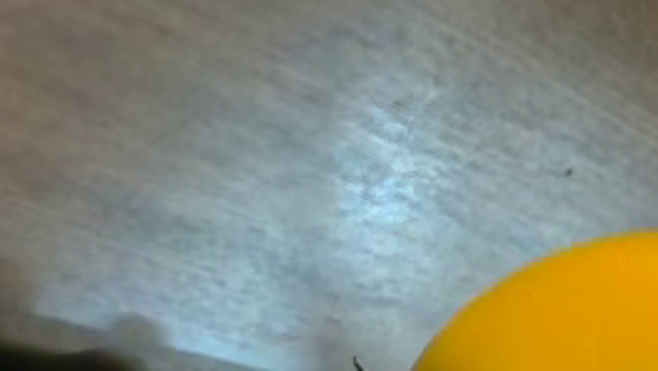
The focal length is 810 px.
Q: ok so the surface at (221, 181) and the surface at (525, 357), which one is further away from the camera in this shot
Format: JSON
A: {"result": "surface at (221, 181)"}
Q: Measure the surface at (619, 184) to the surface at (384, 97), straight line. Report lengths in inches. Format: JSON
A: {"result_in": 3}
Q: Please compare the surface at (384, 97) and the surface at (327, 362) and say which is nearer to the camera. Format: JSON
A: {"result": "surface at (384, 97)"}
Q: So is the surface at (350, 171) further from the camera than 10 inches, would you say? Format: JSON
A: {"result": false}
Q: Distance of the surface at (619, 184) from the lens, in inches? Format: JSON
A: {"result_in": 9}
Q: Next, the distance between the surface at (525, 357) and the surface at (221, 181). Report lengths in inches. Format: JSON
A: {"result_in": 6}
